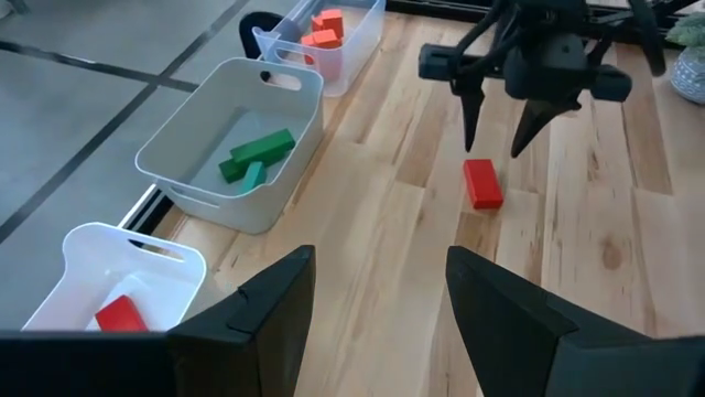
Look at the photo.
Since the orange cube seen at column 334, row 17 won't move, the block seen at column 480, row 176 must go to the left in the image to meet it.
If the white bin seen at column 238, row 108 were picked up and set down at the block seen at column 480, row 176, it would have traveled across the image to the right.
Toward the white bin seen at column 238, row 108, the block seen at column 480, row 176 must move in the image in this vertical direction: up.
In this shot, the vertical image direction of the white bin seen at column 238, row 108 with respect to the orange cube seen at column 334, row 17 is down.
